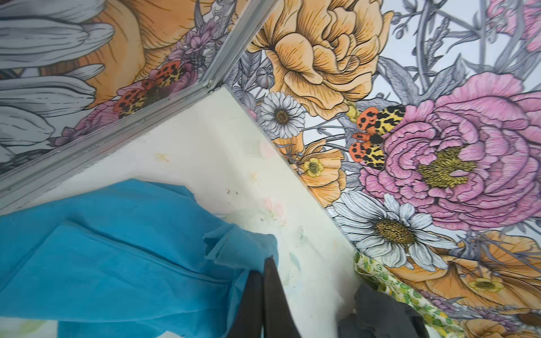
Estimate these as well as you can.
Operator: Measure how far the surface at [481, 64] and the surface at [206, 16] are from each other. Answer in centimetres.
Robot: Approximately 44.6 cm.
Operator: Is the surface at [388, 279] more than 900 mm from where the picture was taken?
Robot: No.
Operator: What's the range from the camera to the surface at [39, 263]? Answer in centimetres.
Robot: Approximately 18.7 cm.
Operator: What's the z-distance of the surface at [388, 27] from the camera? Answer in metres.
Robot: Approximately 0.329 m.
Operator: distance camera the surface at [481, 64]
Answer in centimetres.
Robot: Approximately 30.5 cm.
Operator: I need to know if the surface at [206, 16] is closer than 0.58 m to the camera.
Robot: Yes.
